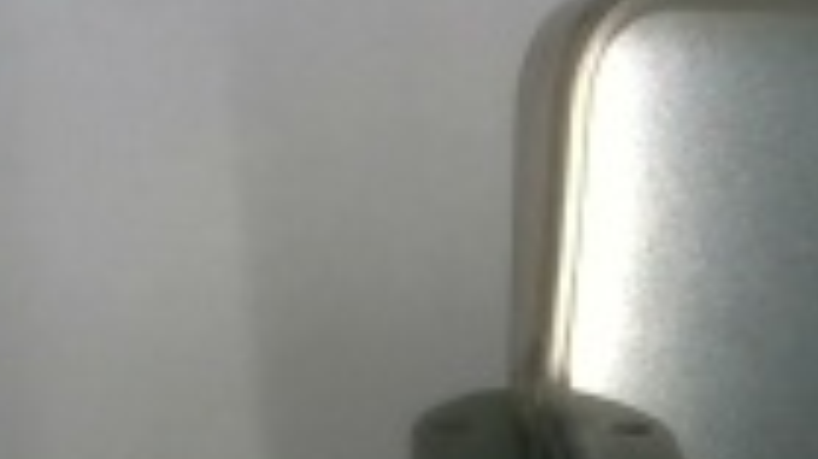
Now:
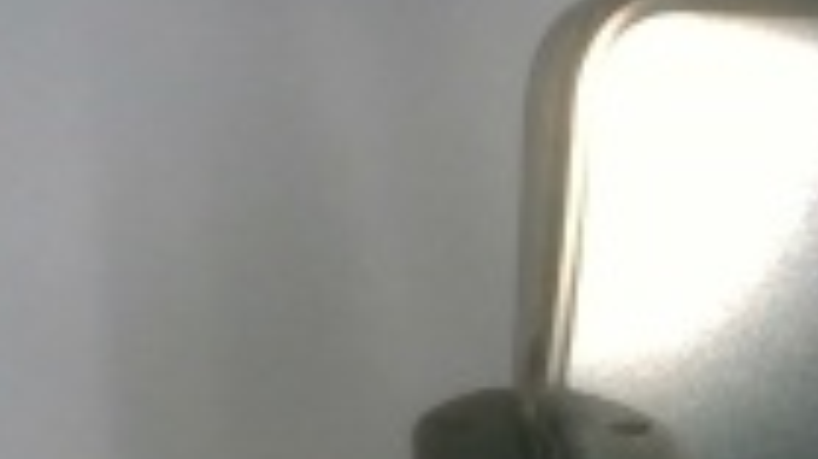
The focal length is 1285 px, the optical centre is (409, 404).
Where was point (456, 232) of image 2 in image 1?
out of view
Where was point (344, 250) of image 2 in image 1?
out of view
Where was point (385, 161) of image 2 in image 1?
out of view
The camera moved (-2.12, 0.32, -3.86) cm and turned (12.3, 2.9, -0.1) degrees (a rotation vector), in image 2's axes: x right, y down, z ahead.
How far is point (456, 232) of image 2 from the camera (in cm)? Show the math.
Same point in image 1: out of view, so can't triangulate
Depth by eye ≈ 21.8 cm
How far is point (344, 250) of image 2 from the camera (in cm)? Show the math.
Same point in image 1: out of view, so can't triangulate
Depth by eye ≈ 21.4 cm
